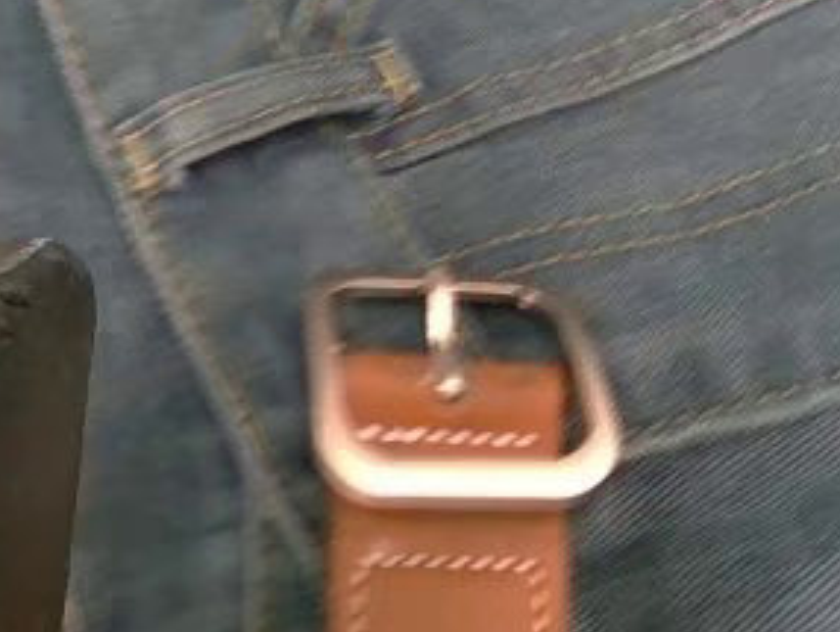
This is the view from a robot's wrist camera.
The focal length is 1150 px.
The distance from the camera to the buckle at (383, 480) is 14.9 centimeters.
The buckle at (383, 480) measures 4.1 centimeters across.
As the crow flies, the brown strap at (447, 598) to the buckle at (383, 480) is 1.7 centimeters.
